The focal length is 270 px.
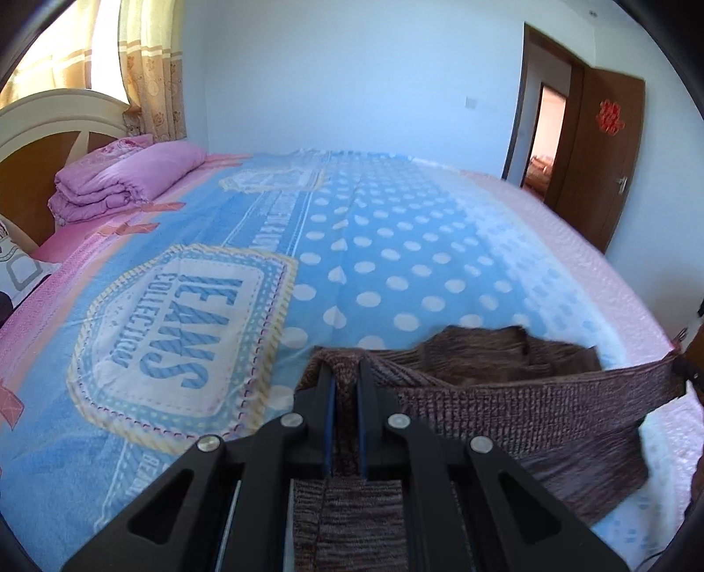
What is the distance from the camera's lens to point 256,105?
61.33 inches

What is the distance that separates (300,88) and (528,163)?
11.697ft

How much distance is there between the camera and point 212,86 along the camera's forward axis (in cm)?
139.7

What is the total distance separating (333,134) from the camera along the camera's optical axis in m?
1.734

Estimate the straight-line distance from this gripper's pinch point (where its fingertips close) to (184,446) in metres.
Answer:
0.171

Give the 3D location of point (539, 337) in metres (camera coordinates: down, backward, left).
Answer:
(0.052, -0.300, -0.273)

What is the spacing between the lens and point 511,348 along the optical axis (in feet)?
0.914

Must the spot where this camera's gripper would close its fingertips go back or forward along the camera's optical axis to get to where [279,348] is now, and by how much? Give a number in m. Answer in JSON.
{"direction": "forward", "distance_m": 0.142}

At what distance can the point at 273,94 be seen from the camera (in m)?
1.510

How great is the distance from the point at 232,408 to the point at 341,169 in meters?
0.825

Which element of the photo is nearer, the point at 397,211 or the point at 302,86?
the point at 397,211

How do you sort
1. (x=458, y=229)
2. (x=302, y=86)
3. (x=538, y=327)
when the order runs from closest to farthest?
(x=538, y=327) → (x=458, y=229) → (x=302, y=86)

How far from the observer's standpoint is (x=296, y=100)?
155.4cm

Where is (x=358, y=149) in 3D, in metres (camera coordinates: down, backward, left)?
(-1.139, -1.808, -0.117)

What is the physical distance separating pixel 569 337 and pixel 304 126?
2.035 m

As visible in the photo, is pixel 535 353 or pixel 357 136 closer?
pixel 535 353

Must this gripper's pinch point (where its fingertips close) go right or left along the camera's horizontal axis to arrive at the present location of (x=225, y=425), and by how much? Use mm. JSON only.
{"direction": "left", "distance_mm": 102}

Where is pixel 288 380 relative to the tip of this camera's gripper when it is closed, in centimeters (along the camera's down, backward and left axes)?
(4.2, -11.4, 5.2)

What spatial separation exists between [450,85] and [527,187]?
118.90 inches

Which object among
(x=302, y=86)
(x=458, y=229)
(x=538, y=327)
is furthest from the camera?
(x=302, y=86)

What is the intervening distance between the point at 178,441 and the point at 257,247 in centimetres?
31.3

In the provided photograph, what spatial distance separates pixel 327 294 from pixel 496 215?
22.82 inches

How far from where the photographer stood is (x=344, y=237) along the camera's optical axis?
0.458m

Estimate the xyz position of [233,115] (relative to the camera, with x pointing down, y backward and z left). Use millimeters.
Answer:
(-1417, -1589, 847)

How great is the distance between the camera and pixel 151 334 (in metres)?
0.264

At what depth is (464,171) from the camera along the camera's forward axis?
107.7 centimetres
